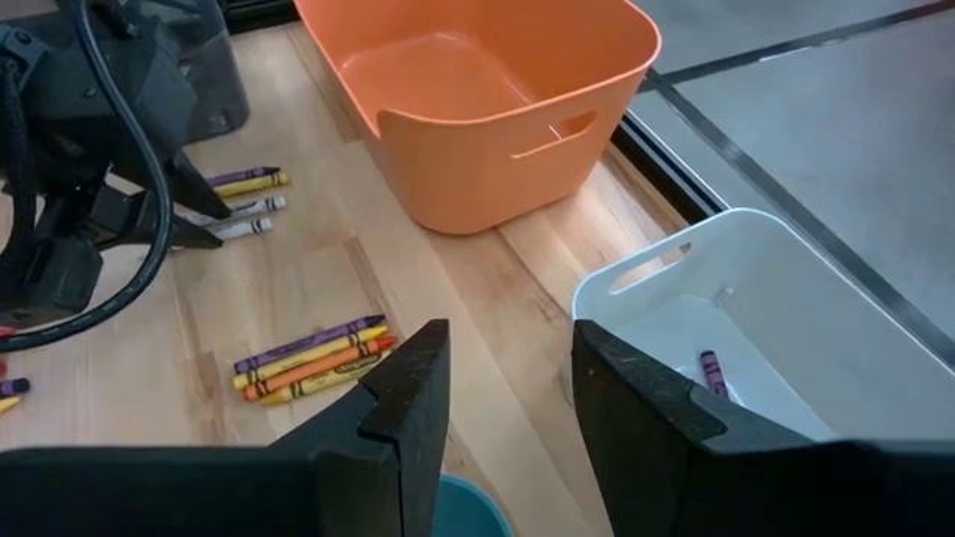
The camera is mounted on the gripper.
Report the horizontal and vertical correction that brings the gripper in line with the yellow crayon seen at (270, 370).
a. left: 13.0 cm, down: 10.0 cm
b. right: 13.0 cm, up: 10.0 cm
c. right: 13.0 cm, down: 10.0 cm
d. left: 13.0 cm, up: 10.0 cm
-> a
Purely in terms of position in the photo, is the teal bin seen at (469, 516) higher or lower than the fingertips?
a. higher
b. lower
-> b
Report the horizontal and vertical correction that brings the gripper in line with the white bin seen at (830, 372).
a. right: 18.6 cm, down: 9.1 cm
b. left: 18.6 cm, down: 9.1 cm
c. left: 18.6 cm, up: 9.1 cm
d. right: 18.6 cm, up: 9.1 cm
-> a
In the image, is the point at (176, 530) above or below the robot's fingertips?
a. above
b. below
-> b
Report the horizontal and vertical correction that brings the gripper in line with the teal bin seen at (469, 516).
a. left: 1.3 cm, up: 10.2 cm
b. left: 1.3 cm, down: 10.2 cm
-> b
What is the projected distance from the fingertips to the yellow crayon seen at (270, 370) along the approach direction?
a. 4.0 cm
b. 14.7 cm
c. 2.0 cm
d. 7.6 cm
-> b
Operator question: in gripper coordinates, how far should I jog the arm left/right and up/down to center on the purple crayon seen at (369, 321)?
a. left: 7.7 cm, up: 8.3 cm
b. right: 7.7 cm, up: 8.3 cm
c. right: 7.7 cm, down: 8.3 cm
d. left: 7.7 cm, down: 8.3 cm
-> d
